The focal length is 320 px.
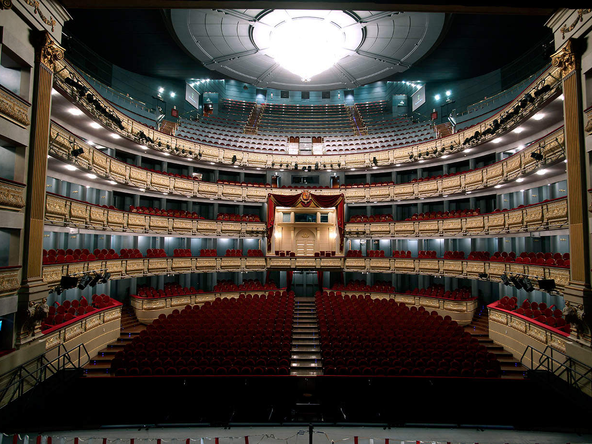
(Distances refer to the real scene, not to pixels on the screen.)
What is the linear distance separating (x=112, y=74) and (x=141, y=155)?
664cm

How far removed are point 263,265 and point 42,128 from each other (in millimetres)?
13875

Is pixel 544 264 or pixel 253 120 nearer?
pixel 544 264

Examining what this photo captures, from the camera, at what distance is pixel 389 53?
1859cm

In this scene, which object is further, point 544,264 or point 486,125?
point 486,125

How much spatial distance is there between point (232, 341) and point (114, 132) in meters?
11.1

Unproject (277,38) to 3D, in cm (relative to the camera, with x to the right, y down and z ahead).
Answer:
(-99, -991, 1713)

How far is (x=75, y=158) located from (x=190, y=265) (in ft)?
27.5

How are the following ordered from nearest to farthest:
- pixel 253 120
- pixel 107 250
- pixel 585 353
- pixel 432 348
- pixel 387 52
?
pixel 585 353, pixel 432 348, pixel 107 250, pixel 387 52, pixel 253 120

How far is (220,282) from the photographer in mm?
20471

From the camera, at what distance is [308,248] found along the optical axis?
2250 centimetres

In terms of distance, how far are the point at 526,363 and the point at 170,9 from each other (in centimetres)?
1972

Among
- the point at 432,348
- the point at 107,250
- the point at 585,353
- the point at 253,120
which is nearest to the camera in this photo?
the point at 585,353

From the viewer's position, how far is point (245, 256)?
20.1 m

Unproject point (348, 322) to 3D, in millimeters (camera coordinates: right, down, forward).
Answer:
(2010, 3837, 11984)

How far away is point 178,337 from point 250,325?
2.44m

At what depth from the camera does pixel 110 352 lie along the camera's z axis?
36.8 ft

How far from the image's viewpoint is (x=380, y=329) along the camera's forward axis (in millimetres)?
10992

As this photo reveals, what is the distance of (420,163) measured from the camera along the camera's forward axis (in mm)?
20706

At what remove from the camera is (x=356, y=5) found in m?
3.78

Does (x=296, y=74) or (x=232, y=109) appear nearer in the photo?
(x=296, y=74)

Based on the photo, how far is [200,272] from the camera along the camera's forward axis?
60.9 ft

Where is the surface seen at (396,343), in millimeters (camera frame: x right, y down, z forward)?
(3056, 3719, 9496)
